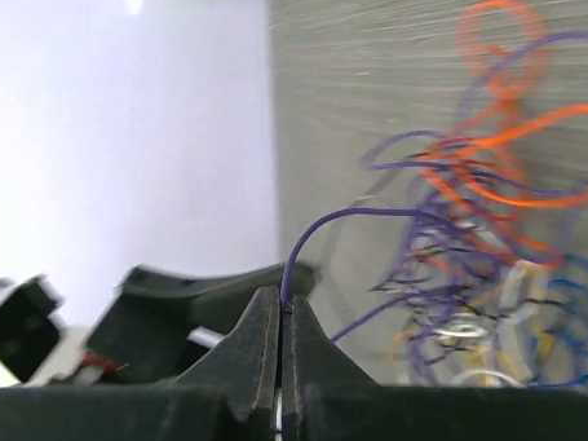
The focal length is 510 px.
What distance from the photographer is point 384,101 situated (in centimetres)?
34.7

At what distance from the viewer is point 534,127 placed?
214mm

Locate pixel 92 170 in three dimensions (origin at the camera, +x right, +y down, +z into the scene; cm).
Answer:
(-25.1, -6.2, 62.9)

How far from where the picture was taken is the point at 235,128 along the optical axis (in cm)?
66.9

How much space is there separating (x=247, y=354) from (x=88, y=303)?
64.6cm

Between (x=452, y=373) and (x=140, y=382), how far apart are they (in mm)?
184

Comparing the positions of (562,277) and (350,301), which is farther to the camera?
(350,301)

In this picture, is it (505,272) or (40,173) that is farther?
(40,173)

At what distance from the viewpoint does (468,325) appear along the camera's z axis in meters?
0.281

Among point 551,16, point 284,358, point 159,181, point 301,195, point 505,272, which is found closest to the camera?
point 284,358

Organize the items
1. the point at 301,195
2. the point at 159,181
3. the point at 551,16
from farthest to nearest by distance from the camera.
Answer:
the point at 159,181
the point at 301,195
the point at 551,16

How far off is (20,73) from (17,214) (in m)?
0.167

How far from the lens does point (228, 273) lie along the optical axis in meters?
0.723

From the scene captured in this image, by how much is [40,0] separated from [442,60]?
0.483 meters

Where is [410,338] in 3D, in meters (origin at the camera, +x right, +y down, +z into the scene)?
(0.076, 0.077, 0.330)

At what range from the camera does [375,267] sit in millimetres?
394

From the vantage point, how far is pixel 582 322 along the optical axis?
0.210m

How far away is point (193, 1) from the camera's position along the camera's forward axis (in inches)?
24.06

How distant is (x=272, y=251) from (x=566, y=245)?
1.785 feet

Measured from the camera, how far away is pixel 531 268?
23.2 centimetres

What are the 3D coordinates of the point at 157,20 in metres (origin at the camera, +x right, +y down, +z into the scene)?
(-0.162, -0.236, 0.604)

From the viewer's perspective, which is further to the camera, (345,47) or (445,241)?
(345,47)

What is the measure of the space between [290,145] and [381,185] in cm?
21.1
